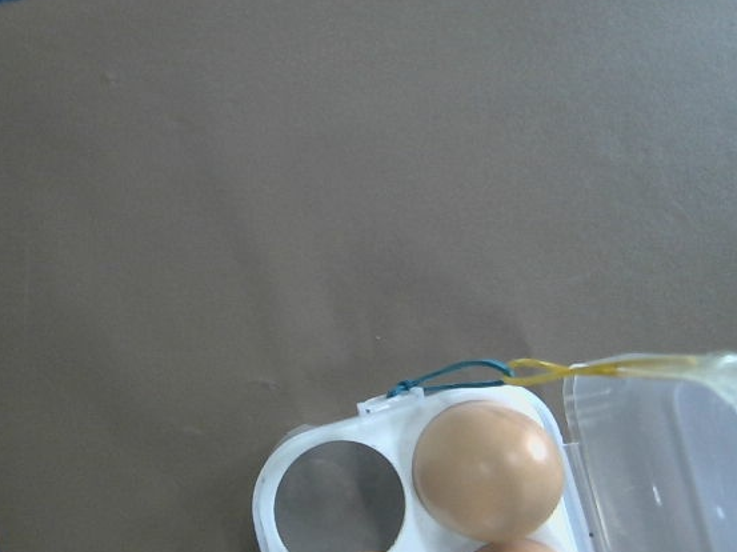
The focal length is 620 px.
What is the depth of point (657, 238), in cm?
25.0
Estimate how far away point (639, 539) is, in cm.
22.8
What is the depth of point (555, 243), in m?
0.245
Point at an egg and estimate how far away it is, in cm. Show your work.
Position in the image: (488, 472)
Edges: (419, 437), (554, 505)
Span in the image = √((554 - 419)² + (505 - 437)²) = 151 px
Physical span ≈ 4.5 cm
Distance = focal length · physical span / span in the image = 620 · 4.5 / 151 = 18.5 cm
